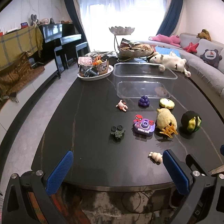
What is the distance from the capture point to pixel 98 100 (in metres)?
0.403

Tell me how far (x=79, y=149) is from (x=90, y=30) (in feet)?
9.939

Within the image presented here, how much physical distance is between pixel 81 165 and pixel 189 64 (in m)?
1.565

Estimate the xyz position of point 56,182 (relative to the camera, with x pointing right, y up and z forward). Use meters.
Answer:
(-0.047, -0.056, 0.064)

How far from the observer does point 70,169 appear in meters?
0.214

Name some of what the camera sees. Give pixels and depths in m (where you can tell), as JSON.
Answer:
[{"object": "dark green toy vehicle", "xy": [118, 132], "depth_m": 0.261}, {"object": "yellow plush chick", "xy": [166, 121], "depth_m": 0.242}, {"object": "yellow flower case", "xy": [166, 103], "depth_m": 0.337}, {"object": "green-black ball", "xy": [191, 121], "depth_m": 0.226}, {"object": "clear plastic bin", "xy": [143, 81]}, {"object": "dark table", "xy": [86, 121], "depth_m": 0.329}]

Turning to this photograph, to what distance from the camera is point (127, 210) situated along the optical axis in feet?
1.233

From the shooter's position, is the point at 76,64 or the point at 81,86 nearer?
the point at 81,86

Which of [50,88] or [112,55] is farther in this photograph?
[50,88]

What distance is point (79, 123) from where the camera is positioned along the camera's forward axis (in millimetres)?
323

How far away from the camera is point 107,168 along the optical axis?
0.215m

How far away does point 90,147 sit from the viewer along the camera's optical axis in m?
0.258

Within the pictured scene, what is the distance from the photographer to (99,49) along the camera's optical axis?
257.0 cm

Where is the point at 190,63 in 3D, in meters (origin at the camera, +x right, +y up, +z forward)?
(1.003, 0.664, 0.994)

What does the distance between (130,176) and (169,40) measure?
2757mm

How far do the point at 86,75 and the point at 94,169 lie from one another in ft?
1.488

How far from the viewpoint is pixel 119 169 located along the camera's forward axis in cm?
21.2

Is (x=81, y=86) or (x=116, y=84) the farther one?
(x=81, y=86)
